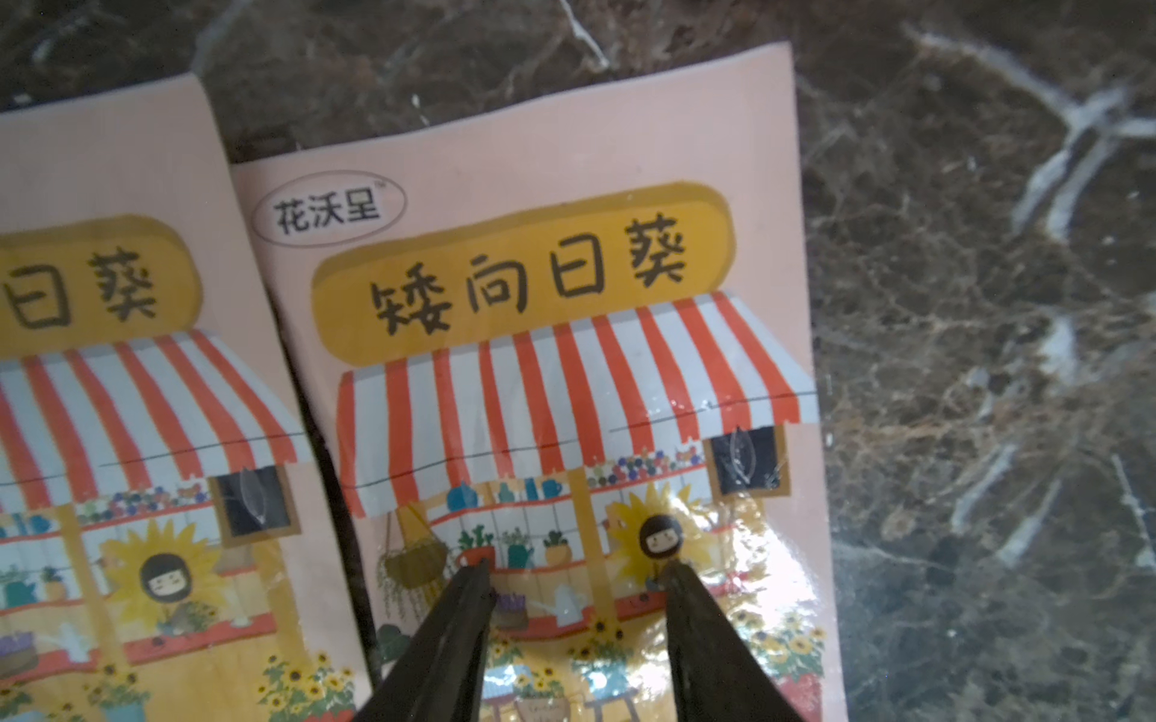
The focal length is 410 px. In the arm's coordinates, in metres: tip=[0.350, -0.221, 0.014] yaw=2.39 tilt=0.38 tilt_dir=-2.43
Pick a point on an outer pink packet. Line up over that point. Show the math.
Outer pink packet: at (562, 350)
Going straight down, the gripper lands at: (573, 590)
Error right in the image ~ -0.002 m
Error up in the image ~ 0.053 m
Image right, in the arm's axes = (cos(yaw), sin(yaw)) = (cos(2.39), sin(2.39)) = (-0.731, 0.683)
Image up, in the arm's axes = (-sin(yaw), cos(yaw)) = (-0.683, -0.731)
Move = error right * image right + error up * image up = -0.002 * (-0.731, 0.683) + 0.053 * (-0.683, -0.731) = (-0.035, -0.040) m
Target = tip + move = (0.350, -0.221) + (-0.035, -0.040) = (0.315, -0.261) m
Distance to move = sqrt((-0.035)**2 + (-0.040)**2) = 0.053 m
Lined up before the move (within 0.02 m)? 0.053 >= 0.02, so no
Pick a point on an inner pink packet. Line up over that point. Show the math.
Inner pink packet: at (125, 407)
Going straight down, the gripper lands at: (573, 590)
Error right in the image ~ -0.095 m
Error up in the image ~ 0.043 m
Image right, in the arm's axes = (cos(yaw), sin(yaw)) = (cos(2.39), sin(2.39)) = (-0.731, 0.683)
Image up, in the arm's axes = (-sin(yaw), cos(yaw)) = (-0.683, -0.731)
Move = error right * image right + error up * image up = -0.095 * (-0.731, 0.683) + 0.043 * (-0.683, -0.731) = (0.040, -0.096) m
Target = tip + move = (0.350, -0.221) + (0.040, -0.096) = (0.390, -0.317) m
Distance to move = sqrt(0.040**2 + (-0.096)**2) = 0.104 m
Lined up before the move (within 0.02 m)? 0.104 >= 0.02, so no
